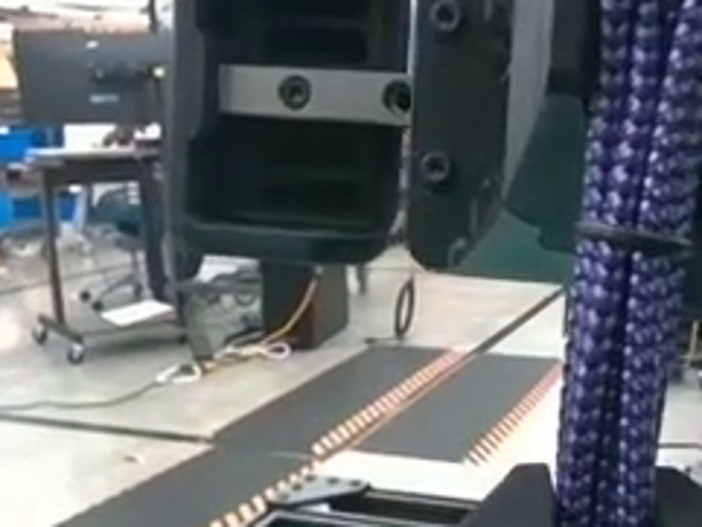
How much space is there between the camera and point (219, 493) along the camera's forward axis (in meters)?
2.932

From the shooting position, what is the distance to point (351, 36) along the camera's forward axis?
0.583ft

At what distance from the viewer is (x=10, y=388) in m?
4.146

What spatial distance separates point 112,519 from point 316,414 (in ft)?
3.230

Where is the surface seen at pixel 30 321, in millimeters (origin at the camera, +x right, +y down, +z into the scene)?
(-1629, 317, 5231)

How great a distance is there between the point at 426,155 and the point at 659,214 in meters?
0.066

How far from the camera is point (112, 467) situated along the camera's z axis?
321.8cm

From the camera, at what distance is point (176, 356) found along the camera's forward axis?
452.4 centimetres

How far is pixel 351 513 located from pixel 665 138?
0.675m

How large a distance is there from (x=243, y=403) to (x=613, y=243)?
12.367ft

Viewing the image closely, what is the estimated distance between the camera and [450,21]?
149 millimetres

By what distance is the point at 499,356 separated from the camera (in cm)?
422.0

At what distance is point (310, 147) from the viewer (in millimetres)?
181

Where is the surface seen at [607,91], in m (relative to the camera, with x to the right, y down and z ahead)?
(0.026, -0.018, 0.095)

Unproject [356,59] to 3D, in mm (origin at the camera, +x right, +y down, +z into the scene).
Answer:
(2, -37, 178)

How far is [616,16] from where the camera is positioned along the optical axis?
95 millimetres

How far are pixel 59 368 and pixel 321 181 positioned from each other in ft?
14.564
